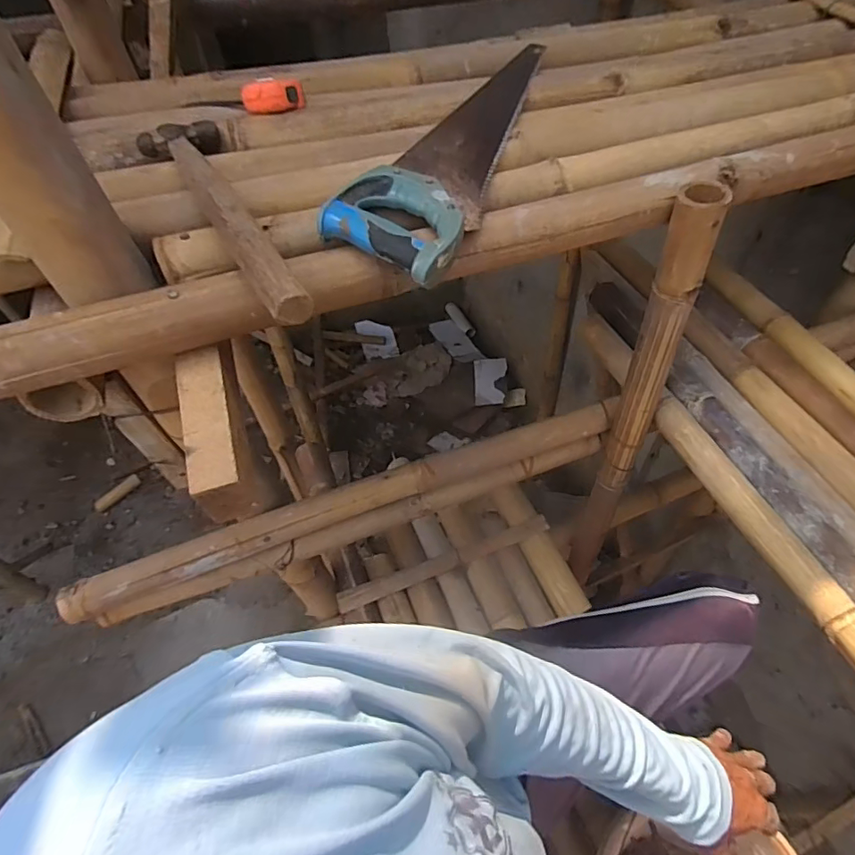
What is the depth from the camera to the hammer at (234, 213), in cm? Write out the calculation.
Edges: (164, 124), (302, 324)
Real span parallel to the image plane ≈ 21.5 cm
Span in the image = √((302 - 164)² + (324 - 124)²) = 243 px
Focal length ≈ 520 px
Distance = focal length × real span / span in the image = 520 × 21.5 / 243 = 46.0 cm
